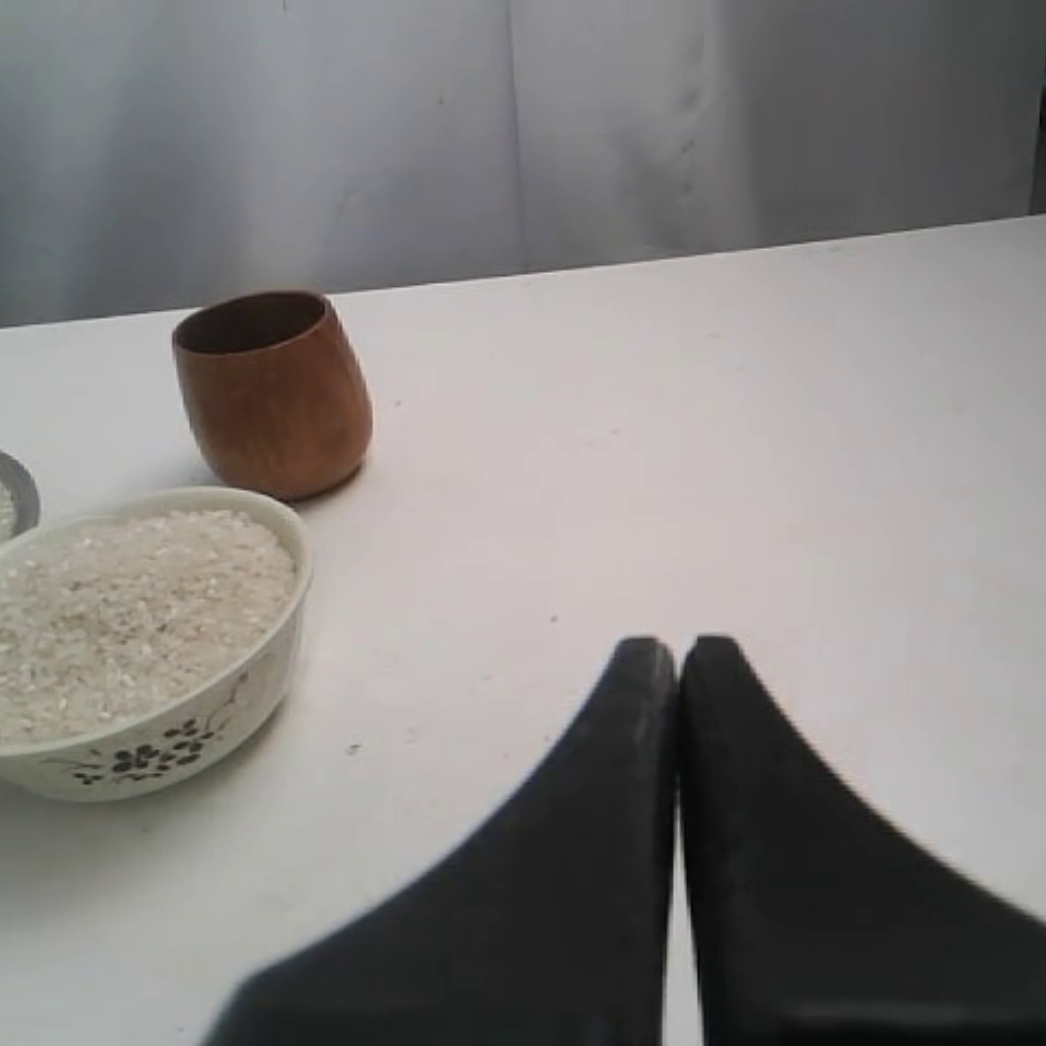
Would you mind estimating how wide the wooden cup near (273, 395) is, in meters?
About 0.071 m across.
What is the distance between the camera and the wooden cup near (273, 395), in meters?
It's about 0.432 m away.
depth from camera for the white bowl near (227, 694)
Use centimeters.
Approximately 31.3 cm.
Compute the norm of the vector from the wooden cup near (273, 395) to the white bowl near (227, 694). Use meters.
Looks like 0.156 m.
